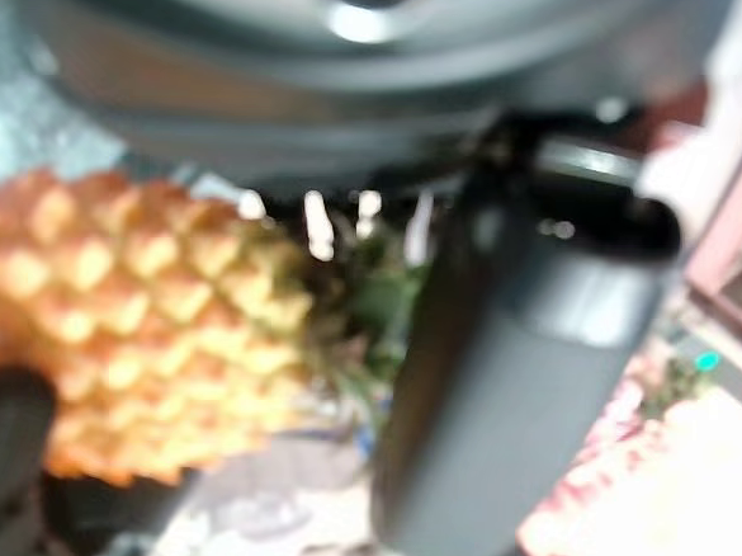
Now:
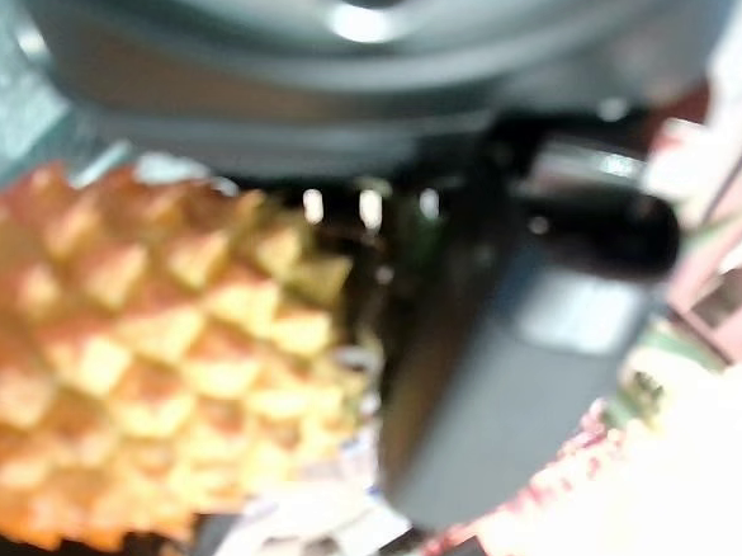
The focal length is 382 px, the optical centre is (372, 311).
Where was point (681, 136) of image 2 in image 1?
on the gripper
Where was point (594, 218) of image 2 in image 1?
on the gripper
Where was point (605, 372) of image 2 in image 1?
on the gripper
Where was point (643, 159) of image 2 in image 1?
on the gripper
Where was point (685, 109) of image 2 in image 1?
on the gripper
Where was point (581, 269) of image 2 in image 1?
on the gripper
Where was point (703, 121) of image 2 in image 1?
on the gripper
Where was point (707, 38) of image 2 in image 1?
on the gripper
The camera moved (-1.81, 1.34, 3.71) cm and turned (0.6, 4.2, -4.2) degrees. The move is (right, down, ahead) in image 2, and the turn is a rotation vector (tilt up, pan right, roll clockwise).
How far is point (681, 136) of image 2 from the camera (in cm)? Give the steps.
Same point in image 1: it moves with the camera, so can't triangulate
Depth by eye ≈ 5.6 cm
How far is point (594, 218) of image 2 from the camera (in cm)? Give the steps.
Same point in image 1: it moves with the camera, so can't triangulate
Depth by eye ≈ 6.0 cm
